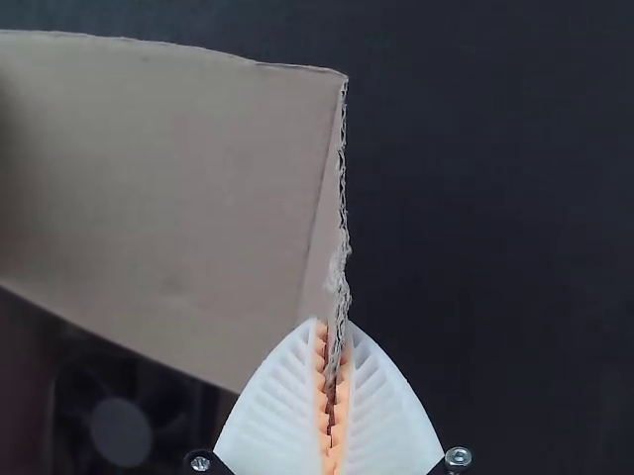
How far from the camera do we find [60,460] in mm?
277

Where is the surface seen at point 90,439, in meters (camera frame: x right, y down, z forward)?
(-0.135, 0.110, 0.270)

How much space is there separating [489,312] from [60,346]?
24.4cm

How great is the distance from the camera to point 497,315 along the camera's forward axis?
0.28m

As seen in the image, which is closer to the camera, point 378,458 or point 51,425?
point 378,458

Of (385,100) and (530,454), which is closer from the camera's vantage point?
(530,454)

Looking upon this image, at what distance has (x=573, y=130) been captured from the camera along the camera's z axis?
297mm

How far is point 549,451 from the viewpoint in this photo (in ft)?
0.86

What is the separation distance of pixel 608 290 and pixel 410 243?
0.12m

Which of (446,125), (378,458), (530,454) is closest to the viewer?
(378,458)

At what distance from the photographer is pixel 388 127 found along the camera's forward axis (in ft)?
1.02

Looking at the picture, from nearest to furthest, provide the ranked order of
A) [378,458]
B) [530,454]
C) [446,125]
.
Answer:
[378,458] < [530,454] < [446,125]

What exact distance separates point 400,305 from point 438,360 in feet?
0.12

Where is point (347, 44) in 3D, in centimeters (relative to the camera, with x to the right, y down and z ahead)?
(1.4, -13.0, 32.4)

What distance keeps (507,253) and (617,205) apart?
0.08 meters

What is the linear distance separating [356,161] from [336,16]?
0.11 meters

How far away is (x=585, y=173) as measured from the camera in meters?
0.29

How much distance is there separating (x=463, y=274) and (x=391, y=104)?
0.355 feet

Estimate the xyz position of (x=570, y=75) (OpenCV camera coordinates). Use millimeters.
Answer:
(159, -113, 304)

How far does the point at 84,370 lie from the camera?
10.82 inches

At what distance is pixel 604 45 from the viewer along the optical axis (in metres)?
0.31

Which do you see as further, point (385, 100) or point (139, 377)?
point (385, 100)

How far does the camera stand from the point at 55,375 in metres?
0.30
